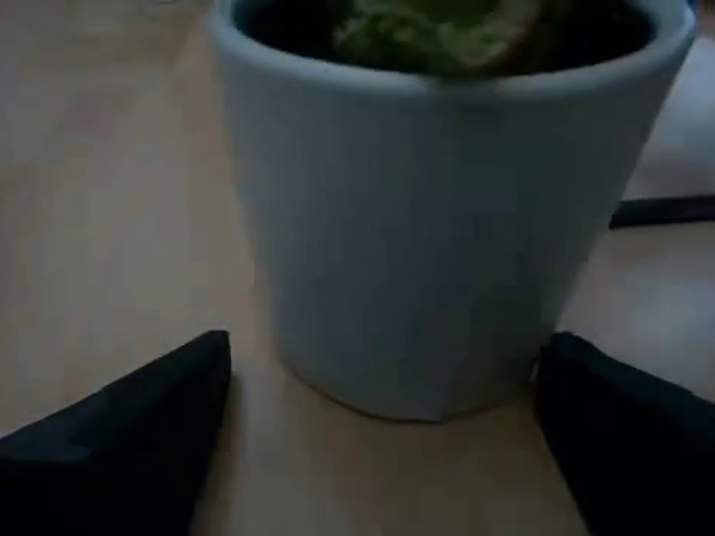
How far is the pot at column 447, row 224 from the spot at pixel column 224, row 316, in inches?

3.1 in

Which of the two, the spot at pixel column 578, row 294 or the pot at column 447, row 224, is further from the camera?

the spot at pixel column 578, row 294

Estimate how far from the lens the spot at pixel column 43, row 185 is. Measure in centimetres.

16.6 cm

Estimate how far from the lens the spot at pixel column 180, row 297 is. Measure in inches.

5.1 in

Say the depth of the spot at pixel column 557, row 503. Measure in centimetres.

9.3 cm

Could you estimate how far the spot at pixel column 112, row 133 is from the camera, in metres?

0.194 m

